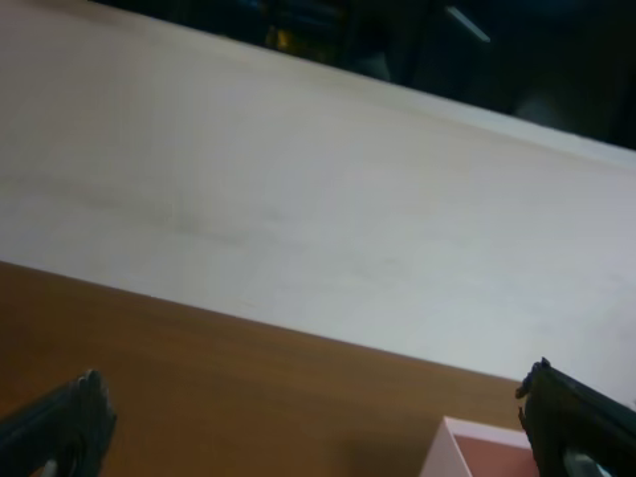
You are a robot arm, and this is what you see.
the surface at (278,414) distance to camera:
47.1 cm.
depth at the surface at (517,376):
69.1 cm.
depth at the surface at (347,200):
62.1 cm.
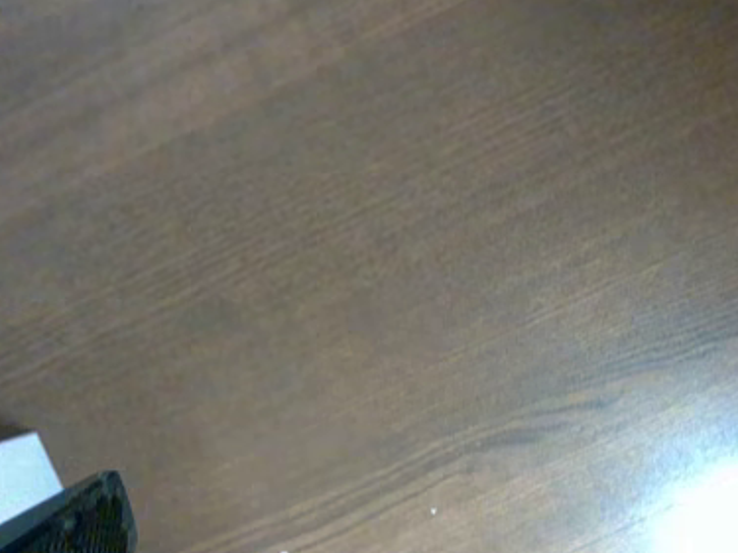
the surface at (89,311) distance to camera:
42.7 cm.
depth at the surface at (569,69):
40.3 cm.
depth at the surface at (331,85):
41.9 cm.
